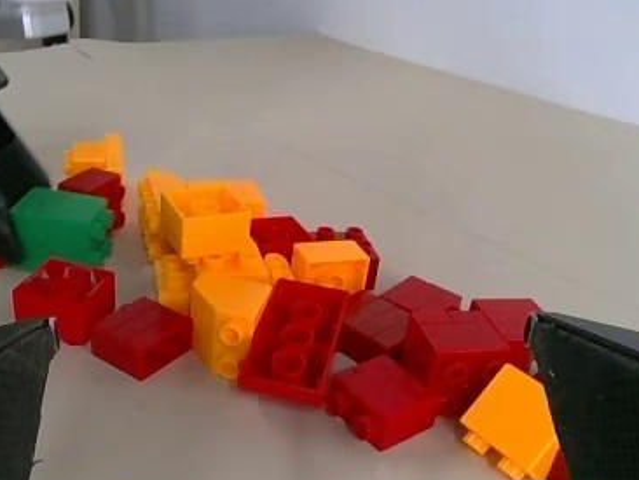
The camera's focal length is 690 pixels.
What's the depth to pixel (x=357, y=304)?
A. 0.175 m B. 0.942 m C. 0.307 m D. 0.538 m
C
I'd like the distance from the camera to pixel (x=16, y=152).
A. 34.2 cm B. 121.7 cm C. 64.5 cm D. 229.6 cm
A
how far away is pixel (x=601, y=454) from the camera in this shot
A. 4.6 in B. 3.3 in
B
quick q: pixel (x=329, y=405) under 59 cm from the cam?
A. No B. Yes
B
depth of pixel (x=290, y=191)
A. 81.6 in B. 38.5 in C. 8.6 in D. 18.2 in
D
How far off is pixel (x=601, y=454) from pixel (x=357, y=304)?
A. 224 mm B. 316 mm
A
